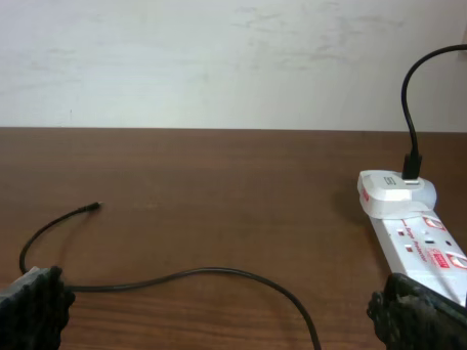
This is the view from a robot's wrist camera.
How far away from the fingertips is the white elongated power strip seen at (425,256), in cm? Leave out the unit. 27.9
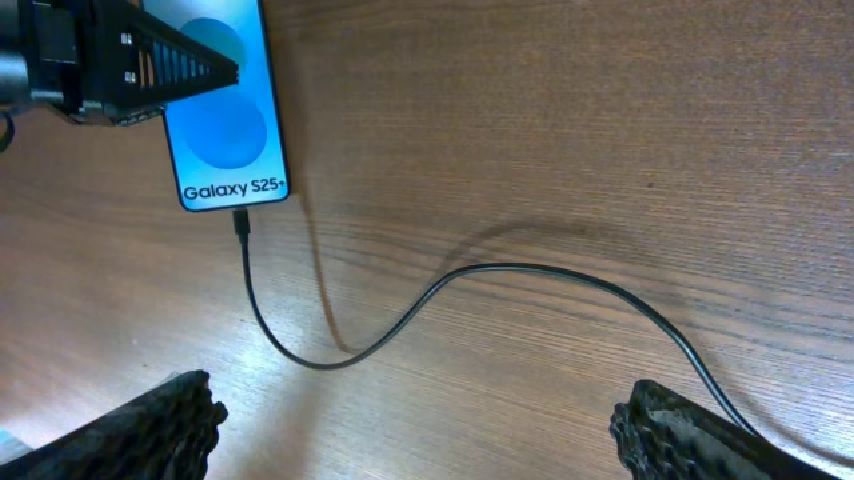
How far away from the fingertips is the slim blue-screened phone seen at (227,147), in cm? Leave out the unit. 27.5
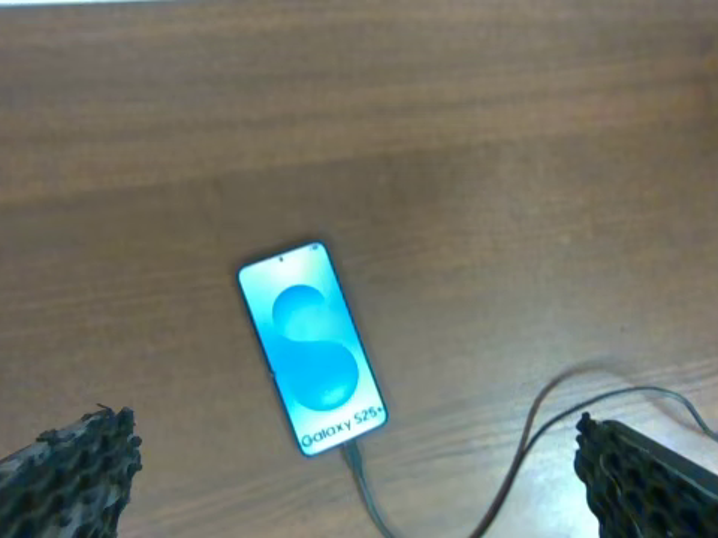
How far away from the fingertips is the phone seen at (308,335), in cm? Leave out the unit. 29.3
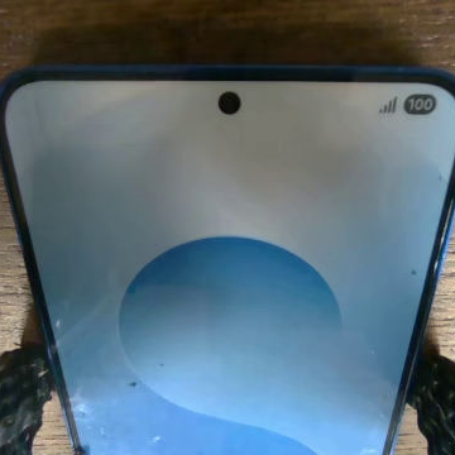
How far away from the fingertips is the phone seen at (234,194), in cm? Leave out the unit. 4.7
